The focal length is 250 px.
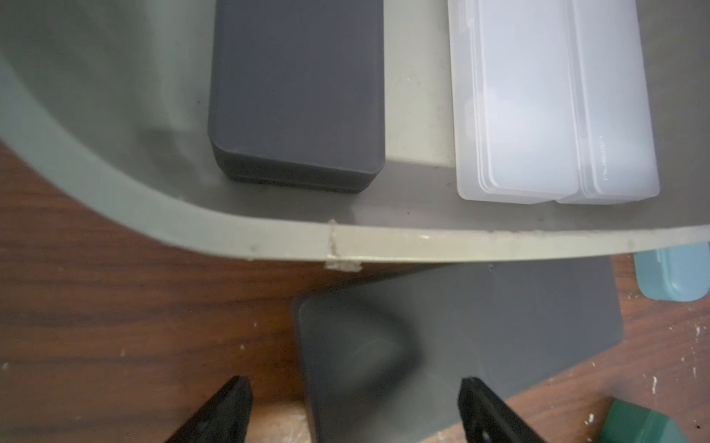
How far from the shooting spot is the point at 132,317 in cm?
9.8

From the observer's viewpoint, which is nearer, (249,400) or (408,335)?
(249,400)

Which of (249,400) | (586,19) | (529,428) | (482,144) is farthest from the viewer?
(586,19)

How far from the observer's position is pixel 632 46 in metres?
0.187

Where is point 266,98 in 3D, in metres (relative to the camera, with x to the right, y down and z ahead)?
(-0.033, -0.043, 0.096)

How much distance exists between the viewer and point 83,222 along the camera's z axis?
98 millimetres

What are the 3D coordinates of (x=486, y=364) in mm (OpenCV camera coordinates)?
(67, 68, 124)

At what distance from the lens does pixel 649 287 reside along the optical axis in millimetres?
205

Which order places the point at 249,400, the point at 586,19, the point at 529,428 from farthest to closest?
the point at 586,19 → the point at 249,400 → the point at 529,428

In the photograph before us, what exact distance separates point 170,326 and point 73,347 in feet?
0.102

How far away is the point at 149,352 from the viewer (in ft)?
0.322

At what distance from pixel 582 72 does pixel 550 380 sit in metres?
0.190

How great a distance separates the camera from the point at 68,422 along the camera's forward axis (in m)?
0.088

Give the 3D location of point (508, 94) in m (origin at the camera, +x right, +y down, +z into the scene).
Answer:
(0.084, -0.065, 0.140)

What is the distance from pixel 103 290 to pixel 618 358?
32.9 cm

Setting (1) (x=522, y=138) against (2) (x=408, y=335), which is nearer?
(2) (x=408, y=335)

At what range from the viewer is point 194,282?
0.107 metres

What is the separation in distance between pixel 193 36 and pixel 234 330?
12.4 cm

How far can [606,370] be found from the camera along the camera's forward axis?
18.5cm

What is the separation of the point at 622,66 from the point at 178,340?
307 millimetres

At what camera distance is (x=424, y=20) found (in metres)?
0.161

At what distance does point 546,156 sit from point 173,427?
220 mm

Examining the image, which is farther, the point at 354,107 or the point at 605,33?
the point at 605,33
